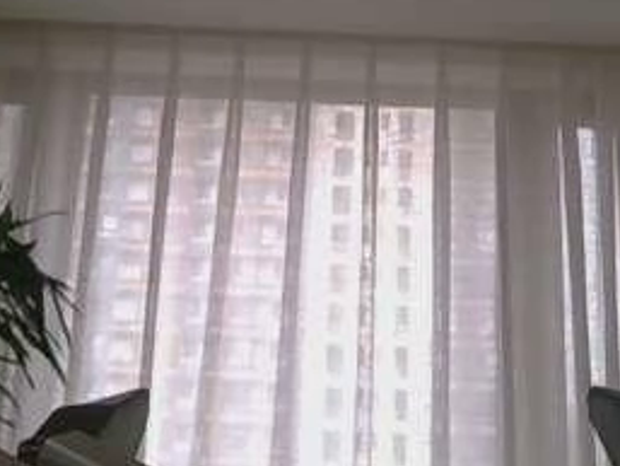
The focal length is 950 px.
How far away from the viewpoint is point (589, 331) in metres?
2.461

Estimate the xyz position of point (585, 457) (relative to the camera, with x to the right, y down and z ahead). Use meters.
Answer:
(0.678, 0.549, 2.354)

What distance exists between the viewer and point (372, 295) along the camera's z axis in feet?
8.131

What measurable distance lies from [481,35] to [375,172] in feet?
1.505

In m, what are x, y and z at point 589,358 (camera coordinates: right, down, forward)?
(0.718, 0.318, 2.441)

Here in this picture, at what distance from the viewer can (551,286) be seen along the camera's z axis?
2.483m

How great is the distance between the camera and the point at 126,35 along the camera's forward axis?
8.718 feet

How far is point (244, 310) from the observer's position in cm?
247.0

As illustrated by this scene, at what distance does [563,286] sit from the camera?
248.3cm

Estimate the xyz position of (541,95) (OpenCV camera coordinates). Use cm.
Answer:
(64.4, -38.5, 261.6)

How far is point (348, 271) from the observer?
8.181 ft

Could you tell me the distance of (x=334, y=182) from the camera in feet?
8.379

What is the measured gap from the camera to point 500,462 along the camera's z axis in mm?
2372

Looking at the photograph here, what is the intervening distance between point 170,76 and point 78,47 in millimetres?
278

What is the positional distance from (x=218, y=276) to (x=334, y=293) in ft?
0.998

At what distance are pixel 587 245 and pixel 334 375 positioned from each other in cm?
75.6

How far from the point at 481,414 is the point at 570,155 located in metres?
0.739

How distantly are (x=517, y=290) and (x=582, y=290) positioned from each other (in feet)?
0.565
